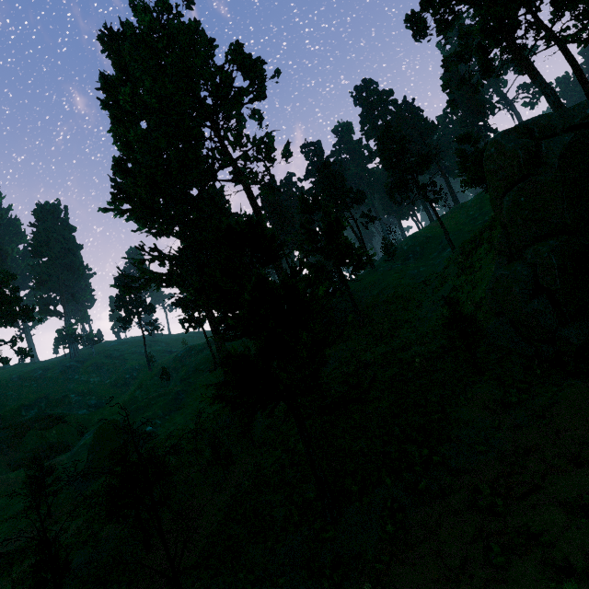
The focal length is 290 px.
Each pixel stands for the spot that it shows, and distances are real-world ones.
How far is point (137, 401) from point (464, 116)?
9803cm

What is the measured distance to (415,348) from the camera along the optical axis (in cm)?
2005

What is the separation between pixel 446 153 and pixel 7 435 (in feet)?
353

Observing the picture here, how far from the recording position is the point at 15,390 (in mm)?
67188

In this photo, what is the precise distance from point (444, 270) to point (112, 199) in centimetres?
4696

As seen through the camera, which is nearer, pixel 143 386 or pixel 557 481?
pixel 557 481

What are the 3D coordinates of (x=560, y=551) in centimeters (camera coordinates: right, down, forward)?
(552, 535, 612)

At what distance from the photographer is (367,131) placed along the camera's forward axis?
3022 inches

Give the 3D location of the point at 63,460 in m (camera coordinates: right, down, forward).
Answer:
(-29.89, 21.45, 38.03)

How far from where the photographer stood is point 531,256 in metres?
13.3

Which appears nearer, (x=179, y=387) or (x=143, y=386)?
(x=179, y=387)

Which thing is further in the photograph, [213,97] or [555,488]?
[213,97]

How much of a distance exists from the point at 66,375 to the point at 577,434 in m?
91.6

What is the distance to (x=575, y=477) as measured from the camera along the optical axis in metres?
7.50

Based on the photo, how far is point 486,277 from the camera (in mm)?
18859

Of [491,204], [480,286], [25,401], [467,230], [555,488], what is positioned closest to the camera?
[555,488]

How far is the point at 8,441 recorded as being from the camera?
4575 cm

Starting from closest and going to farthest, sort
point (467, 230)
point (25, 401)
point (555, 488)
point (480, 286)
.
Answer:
point (555, 488) < point (480, 286) < point (467, 230) < point (25, 401)

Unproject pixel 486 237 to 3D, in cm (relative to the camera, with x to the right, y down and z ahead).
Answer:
(1370, -404, 2103)

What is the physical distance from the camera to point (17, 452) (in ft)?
149

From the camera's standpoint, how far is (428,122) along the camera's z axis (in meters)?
67.9

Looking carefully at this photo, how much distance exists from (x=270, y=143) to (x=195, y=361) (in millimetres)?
48194

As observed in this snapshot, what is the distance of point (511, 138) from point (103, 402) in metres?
76.2
